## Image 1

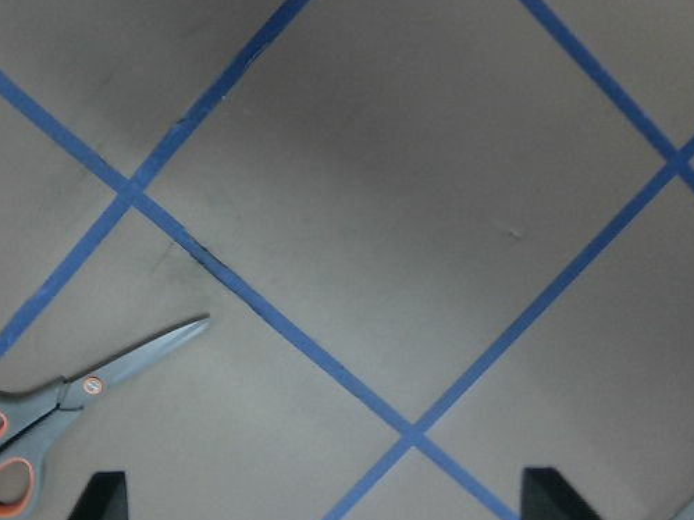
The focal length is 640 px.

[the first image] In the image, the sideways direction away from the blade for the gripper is right.
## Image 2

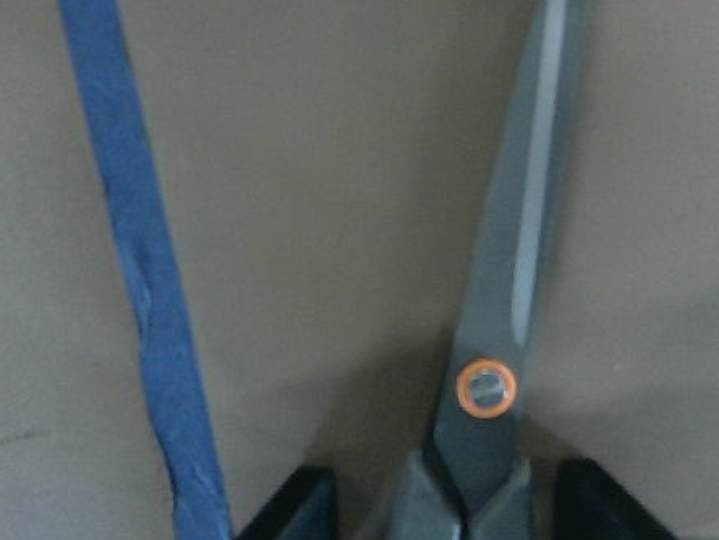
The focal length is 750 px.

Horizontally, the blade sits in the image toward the right.
